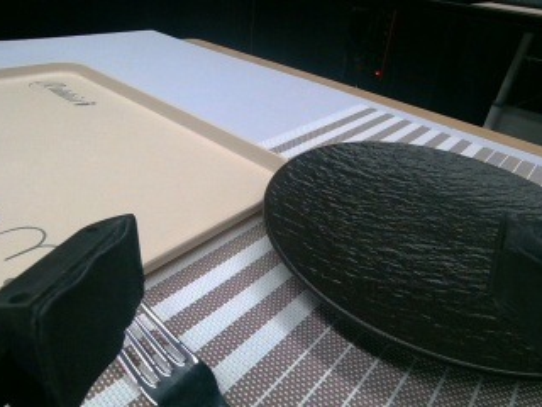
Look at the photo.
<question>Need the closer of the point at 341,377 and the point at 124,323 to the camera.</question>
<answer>the point at 124,323</answer>
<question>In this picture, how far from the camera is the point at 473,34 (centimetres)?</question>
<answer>approx. 149.7 cm</answer>
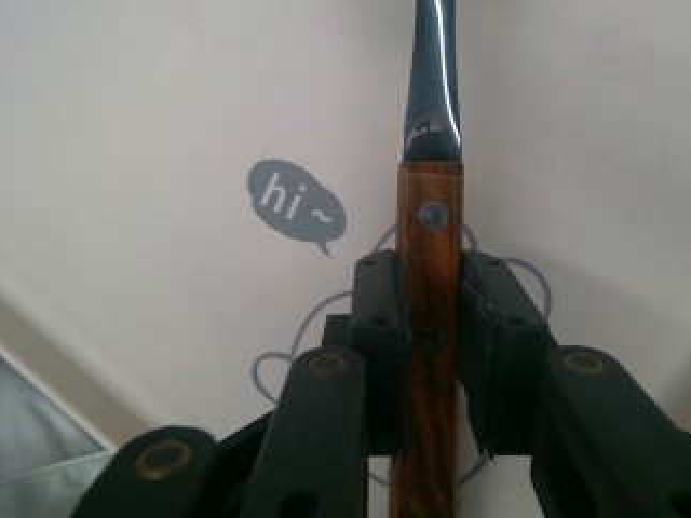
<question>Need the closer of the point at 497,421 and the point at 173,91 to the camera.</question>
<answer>the point at 497,421</answer>
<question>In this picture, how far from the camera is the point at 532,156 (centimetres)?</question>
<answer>approx. 11.6 cm</answer>
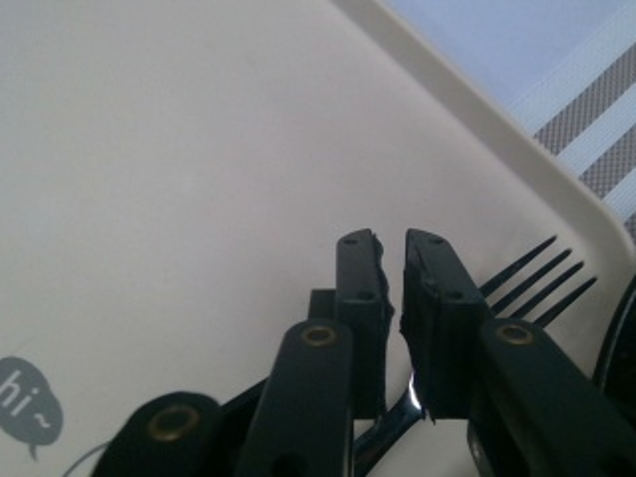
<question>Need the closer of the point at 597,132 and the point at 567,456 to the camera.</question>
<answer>the point at 567,456</answer>
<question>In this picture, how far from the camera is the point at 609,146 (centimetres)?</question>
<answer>approx. 15.5 cm</answer>
